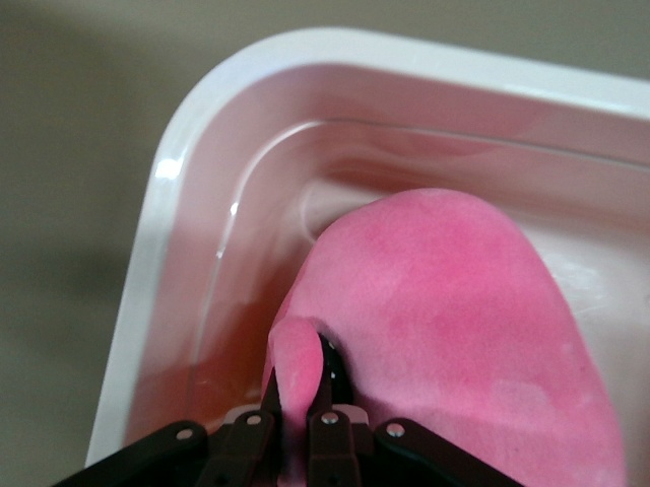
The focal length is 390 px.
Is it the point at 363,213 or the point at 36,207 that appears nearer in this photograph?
the point at 363,213

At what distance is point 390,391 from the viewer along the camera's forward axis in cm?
16.7

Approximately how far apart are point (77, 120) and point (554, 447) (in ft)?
1.18

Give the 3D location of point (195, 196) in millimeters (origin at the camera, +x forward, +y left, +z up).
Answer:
(142, 48, 18)

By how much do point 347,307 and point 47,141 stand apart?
270mm

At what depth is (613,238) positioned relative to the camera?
0.25 meters

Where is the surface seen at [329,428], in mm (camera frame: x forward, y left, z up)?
(111, -1, -52)

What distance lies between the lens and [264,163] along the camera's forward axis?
0.18 meters

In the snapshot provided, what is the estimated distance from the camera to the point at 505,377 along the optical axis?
0.18m

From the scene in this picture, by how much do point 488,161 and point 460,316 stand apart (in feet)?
0.24

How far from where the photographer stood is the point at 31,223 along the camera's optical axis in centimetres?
29.2

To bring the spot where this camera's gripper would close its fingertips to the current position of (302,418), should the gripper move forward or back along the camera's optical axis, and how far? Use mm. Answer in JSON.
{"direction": "back", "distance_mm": 43}

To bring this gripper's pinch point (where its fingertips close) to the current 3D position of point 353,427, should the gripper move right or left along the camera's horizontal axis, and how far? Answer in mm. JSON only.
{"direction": "right", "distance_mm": 19}

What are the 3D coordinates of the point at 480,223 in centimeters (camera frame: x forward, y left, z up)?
(19.3, -7.6, 1.1)

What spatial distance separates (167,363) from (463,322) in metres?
0.13

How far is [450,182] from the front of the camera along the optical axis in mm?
229

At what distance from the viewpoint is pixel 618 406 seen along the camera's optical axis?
0.25 metres

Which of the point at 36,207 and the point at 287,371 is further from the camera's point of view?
the point at 36,207

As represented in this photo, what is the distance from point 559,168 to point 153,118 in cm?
26.2

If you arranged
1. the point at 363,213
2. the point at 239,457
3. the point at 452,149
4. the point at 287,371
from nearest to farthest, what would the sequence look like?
the point at 239,457
the point at 287,371
the point at 452,149
the point at 363,213

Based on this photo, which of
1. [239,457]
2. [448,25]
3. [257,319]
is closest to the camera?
[239,457]

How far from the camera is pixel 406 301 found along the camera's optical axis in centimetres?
18.1

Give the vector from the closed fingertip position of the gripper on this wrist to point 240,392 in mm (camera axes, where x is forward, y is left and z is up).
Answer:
(70, 41, -28)

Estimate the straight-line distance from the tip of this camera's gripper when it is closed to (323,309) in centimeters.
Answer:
3.4

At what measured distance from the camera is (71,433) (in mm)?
287

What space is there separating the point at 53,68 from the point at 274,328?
285mm
